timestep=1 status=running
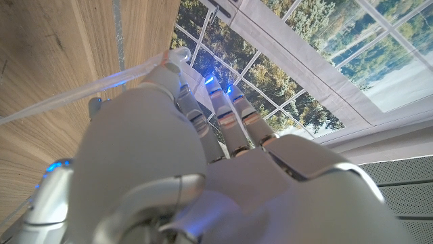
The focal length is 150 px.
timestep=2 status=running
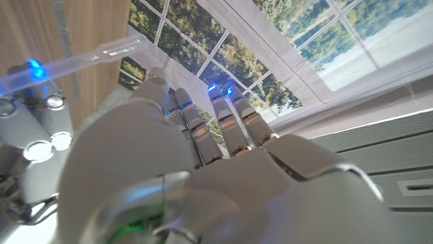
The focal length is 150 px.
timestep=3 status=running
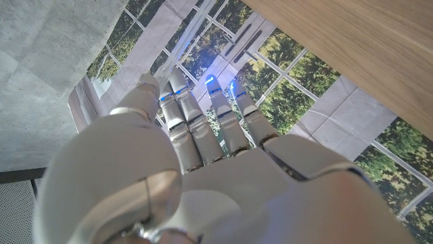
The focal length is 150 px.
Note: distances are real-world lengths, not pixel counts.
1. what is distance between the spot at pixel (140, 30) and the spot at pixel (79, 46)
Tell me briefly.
35 centimetres or so.
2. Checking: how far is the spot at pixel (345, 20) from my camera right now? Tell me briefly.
Approximately 29 centimetres.
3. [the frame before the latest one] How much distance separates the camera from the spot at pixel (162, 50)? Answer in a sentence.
That's 61 centimetres.
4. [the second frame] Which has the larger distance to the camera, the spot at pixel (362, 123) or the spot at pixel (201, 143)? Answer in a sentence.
That would be the spot at pixel (362, 123).
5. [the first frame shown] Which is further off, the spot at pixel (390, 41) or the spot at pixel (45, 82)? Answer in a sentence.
That's the spot at pixel (390, 41).
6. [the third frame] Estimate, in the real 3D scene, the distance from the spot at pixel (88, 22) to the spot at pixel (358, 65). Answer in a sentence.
I get 106 centimetres.
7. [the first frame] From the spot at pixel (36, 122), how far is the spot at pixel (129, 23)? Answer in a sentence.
I get 27 centimetres.
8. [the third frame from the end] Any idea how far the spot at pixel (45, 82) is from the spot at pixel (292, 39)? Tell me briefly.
Looks like 56 centimetres.
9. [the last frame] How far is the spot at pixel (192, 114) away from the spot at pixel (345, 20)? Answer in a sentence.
I'd say 37 centimetres.
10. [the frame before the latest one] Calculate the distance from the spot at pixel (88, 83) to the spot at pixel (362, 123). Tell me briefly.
Somewhere around 99 centimetres.
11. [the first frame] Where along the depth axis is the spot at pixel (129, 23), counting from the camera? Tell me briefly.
Maybe 35 centimetres.
